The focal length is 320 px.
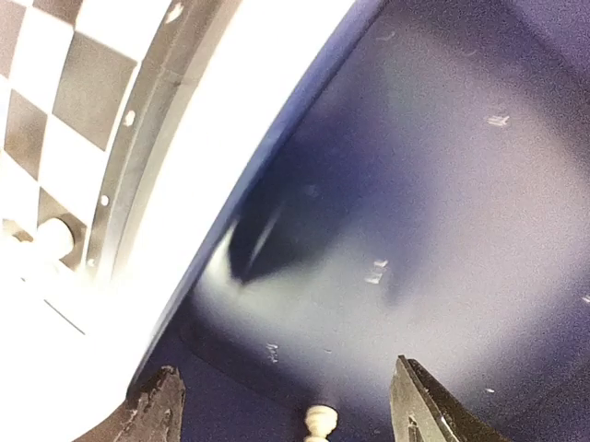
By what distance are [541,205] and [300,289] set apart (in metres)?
0.091

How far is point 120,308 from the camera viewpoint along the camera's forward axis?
5.37 inches

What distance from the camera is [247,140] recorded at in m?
0.095

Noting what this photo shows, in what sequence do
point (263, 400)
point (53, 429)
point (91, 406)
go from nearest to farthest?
point (263, 400) → point (91, 406) → point (53, 429)

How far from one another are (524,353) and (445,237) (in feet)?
0.253

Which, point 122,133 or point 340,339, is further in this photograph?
point 340,339

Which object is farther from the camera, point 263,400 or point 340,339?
point 263,400

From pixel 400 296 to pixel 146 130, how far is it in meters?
0.101

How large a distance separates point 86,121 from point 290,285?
0.301ft

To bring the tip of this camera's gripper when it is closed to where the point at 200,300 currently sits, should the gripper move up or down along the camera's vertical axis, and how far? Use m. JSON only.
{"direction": "up", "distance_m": 0.020}

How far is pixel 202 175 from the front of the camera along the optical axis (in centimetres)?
10.2

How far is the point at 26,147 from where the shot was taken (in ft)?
0.315

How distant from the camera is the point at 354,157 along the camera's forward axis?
0.090 meters

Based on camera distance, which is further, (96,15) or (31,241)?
(31,241)

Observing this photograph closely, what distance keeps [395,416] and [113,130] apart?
13.3 cm

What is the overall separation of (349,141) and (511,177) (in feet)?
0.175

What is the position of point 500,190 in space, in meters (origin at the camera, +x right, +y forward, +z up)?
(0.067, 0.084, 0.010)

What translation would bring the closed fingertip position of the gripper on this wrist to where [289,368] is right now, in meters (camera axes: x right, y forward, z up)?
(0.001, 0.037, -0.013)

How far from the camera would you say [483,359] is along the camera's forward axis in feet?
0.365

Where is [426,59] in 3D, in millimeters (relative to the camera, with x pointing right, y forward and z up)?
(38, 75, 45)

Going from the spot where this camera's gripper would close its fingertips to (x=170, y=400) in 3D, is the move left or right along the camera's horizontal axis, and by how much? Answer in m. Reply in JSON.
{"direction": "left", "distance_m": 0.036}

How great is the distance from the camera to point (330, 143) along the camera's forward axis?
9.0 cm

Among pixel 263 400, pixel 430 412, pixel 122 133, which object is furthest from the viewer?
pixel 263 400

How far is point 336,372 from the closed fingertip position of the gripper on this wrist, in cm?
4.2

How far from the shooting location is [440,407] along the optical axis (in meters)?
0.064

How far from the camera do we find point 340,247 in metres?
0.103

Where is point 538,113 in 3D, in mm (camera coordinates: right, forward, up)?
(77, 72, 33)
